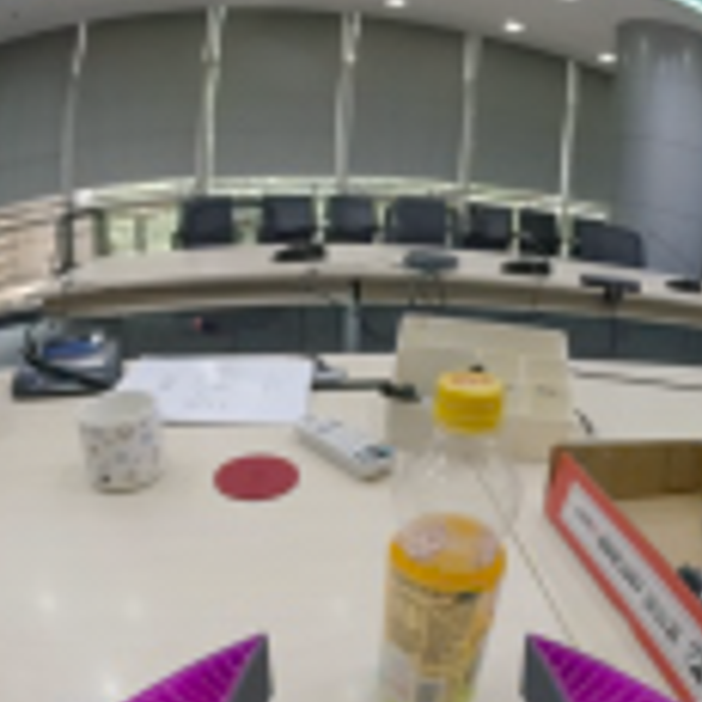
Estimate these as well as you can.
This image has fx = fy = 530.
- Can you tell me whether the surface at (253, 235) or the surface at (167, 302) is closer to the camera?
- The surface at (167, 302).
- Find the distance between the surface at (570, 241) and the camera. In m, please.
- About 6.10 m.
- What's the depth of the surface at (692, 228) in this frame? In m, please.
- About 3.79 m.
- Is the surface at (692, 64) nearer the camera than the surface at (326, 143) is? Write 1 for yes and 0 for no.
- 1
